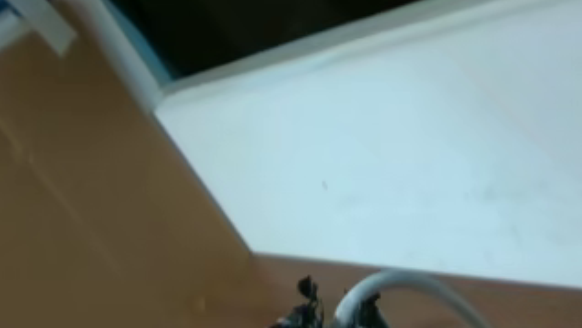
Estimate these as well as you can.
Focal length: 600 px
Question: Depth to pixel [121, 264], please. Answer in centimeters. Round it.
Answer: Pixel [121, 264] sits about 107 cm away.

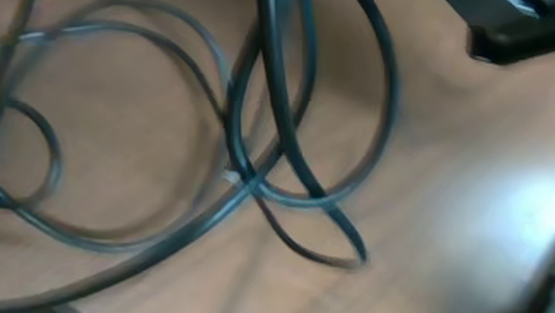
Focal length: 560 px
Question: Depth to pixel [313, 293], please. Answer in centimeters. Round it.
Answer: Pixel [313, 293] sits about 36 cm away.

